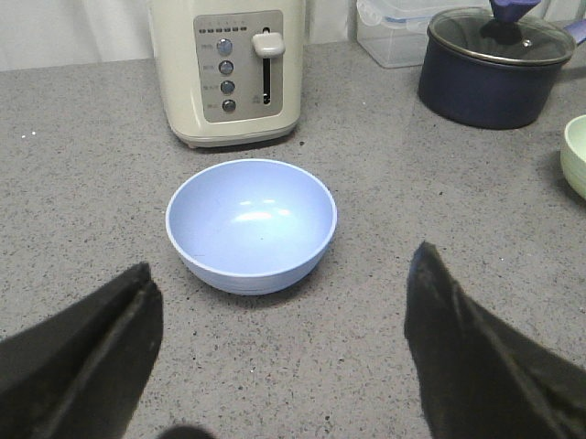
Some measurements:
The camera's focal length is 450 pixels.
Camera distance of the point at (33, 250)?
Its depth is about 39.2 cm.
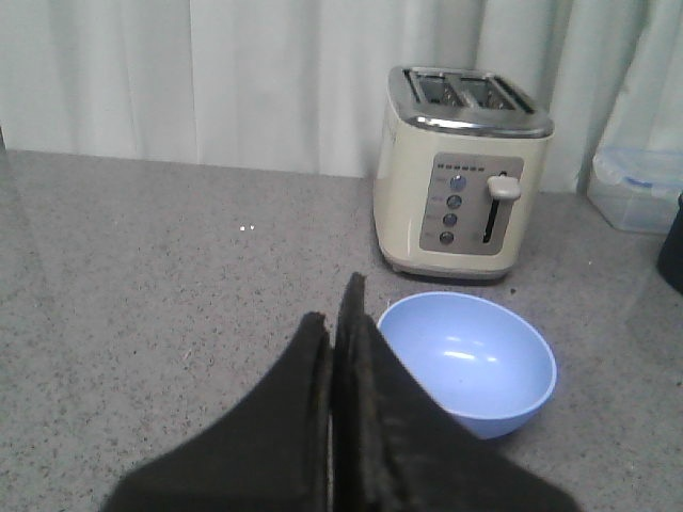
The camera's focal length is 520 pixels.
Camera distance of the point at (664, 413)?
Its depth is about 42.9 cm.
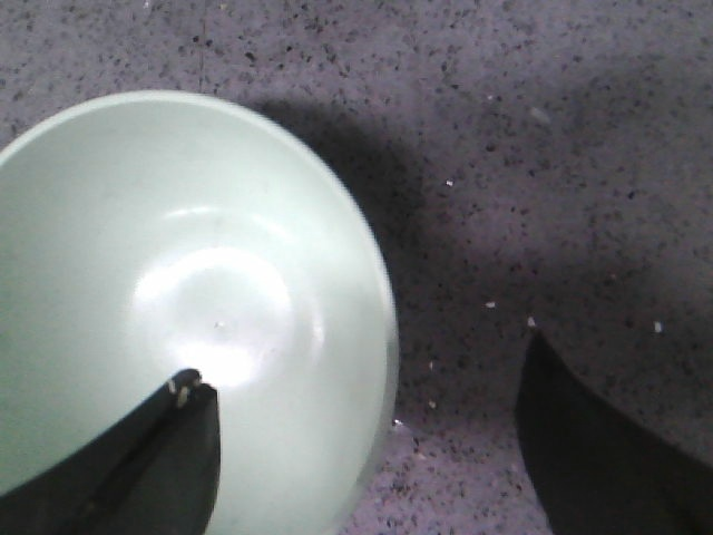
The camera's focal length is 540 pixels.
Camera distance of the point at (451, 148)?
Its depth is about 18.7 cm.
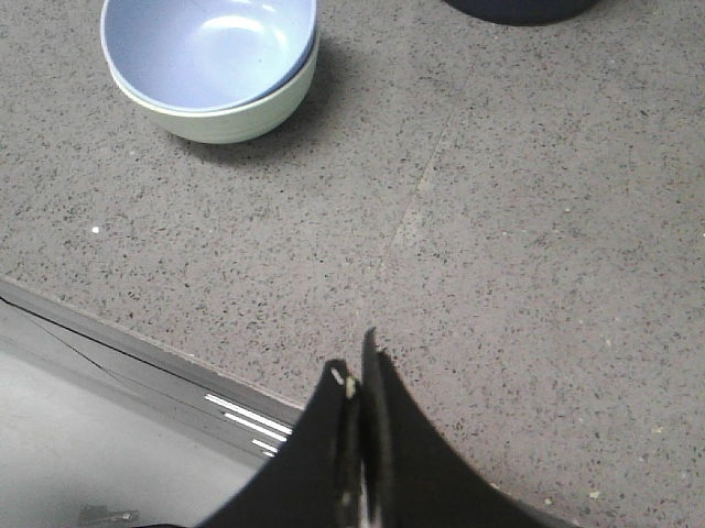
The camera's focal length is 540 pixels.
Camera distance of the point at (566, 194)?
Its depth is about 33.7 cm.
